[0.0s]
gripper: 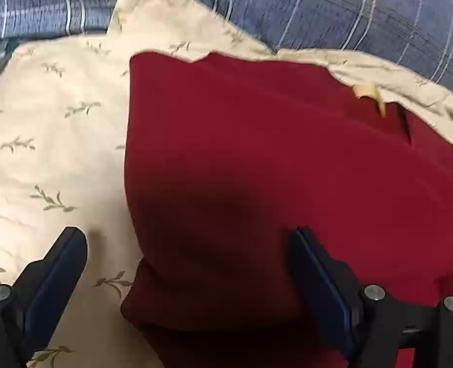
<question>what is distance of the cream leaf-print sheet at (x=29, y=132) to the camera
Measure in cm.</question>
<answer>approx. 17.6 centimetres</answer>
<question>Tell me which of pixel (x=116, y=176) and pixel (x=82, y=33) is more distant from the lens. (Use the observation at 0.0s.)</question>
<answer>pixel (x=82, y=33)</answer>
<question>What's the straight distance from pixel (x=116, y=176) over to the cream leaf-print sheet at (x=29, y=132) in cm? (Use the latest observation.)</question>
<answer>approx. 7.4 centimetres</answer>
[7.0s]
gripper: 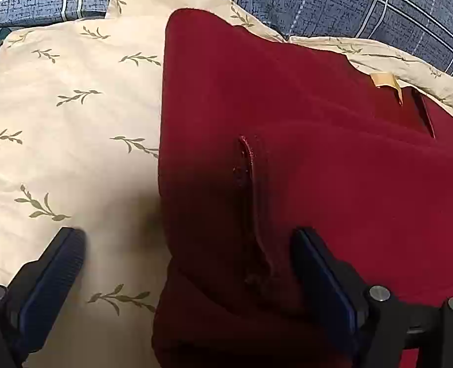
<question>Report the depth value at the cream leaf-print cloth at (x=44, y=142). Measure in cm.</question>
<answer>approx. 14.8 centimetres</answer>
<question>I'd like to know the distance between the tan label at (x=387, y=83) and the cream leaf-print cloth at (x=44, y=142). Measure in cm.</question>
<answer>approx. 30.9 centimetres</answer>
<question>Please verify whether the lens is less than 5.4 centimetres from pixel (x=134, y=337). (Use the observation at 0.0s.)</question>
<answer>no</answer>
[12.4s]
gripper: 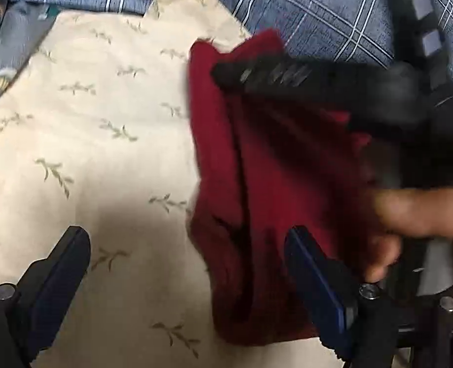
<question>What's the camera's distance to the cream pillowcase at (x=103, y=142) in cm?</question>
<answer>approx. 17.1 centimetres</answer>
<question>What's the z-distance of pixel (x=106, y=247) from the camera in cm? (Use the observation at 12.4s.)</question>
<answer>approx. 14.1 centimetres</answer>
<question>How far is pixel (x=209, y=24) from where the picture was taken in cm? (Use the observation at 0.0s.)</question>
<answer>approx. 26.0 centimetres</answer>
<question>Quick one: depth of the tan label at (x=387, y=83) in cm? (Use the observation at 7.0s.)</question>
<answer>approx. 27.2 centimetres</answer>
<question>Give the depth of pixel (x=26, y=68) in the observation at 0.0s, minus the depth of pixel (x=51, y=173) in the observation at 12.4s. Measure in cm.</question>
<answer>6.4 centimetres</answer>
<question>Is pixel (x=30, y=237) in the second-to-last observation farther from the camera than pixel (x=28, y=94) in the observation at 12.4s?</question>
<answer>no</answer>
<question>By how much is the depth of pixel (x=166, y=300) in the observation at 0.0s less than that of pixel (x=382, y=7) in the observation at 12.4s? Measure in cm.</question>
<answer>19.0 centimetres</answer>
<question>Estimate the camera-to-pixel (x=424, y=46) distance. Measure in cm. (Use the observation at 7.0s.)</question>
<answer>approx. 27.8 centimetres</answer>
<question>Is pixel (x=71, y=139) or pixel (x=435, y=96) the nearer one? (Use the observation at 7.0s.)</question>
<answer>pixel (x=71, y=139)</answer>
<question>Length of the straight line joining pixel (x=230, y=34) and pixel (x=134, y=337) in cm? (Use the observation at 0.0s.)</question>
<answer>approx. 26.7 centimetres</answer>
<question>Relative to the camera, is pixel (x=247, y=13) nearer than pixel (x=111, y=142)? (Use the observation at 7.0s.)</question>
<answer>no</answer>
